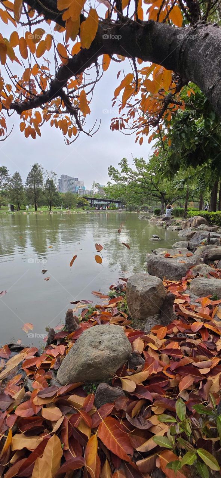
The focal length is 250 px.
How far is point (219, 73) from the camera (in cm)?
92.9
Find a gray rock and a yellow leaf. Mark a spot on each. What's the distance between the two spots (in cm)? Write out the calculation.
Gray rock: at (95, 354), depth ≈ 126.1 cm
Yellow leaf: at (89, 28), depth ≈ 88.4 cm
Gap across the image ≈ 132.4 cm
Depth gap = 126.1 - 88.4 = 37.7 cm
Distance = √(gap across the image² + depth gap²) = √(132.4² + 37.7²) = 137.7 cm
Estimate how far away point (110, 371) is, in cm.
127.4
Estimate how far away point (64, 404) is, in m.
1.215
